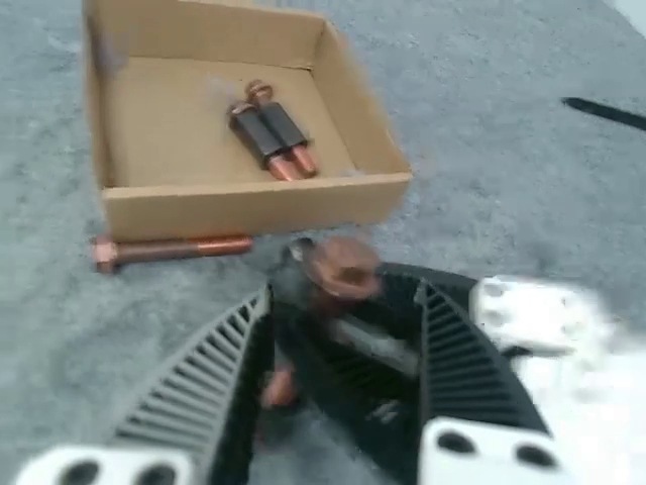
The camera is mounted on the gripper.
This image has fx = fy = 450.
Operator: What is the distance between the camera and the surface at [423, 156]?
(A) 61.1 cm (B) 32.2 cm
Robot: B
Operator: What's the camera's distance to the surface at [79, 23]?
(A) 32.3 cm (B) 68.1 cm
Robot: A
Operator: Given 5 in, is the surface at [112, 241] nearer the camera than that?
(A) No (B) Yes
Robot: A
